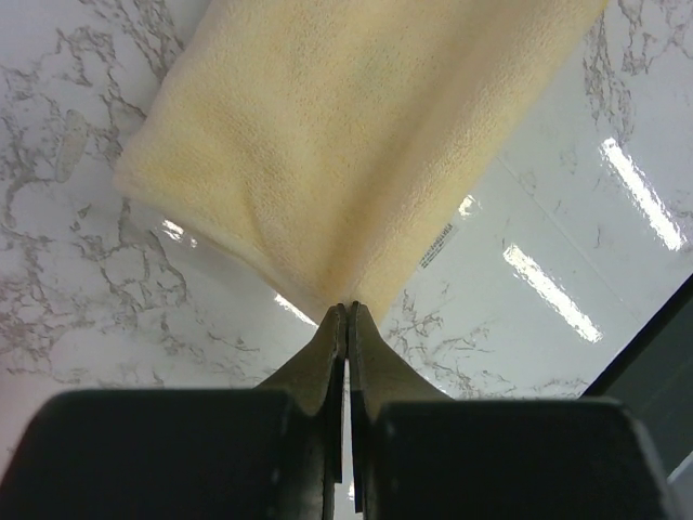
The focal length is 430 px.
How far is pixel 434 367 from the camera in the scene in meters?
0.230

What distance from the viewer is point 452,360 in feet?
0.759

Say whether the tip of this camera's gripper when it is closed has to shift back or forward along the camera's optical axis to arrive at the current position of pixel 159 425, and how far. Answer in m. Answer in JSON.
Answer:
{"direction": "back", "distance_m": 0.117}

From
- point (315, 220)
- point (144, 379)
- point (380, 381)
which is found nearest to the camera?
point (380, 381)

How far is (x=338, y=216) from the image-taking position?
166mm

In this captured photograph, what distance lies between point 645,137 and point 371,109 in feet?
0.515

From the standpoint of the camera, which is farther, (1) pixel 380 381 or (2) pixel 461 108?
(2) pixel 461 108

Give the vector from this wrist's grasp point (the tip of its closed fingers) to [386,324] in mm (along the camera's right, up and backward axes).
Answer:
(18, -13, -64)

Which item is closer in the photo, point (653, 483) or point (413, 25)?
point (653, 483)

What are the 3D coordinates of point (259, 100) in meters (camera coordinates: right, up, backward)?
(-0.032, 0.056, -0.146)

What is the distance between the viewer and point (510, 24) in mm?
152

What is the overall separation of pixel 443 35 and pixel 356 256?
0.305 feet

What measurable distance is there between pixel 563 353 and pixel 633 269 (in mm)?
64

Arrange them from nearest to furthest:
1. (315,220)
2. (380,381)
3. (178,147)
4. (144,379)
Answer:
(380,381), (178,147), (315,220), (144,379)

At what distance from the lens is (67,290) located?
168 millimetres

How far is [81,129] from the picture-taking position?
15.3cm

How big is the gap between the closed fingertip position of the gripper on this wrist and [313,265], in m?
0.025

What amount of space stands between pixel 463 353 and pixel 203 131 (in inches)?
6.75

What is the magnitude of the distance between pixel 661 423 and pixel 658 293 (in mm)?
102

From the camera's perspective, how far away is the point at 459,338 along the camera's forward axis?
228 millimetres

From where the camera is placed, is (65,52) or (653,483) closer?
(653,483)

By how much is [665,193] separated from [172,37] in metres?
0.259

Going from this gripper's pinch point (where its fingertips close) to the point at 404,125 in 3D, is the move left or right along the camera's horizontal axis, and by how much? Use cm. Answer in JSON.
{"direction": "right", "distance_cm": 2.2}

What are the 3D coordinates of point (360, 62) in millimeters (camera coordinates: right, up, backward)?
(3, 75, -160)

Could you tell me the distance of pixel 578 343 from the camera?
10.02 inches

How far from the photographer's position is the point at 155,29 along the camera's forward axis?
14.9 centimetres

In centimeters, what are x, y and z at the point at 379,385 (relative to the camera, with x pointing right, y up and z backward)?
(0.5, -2.3, -8.0)
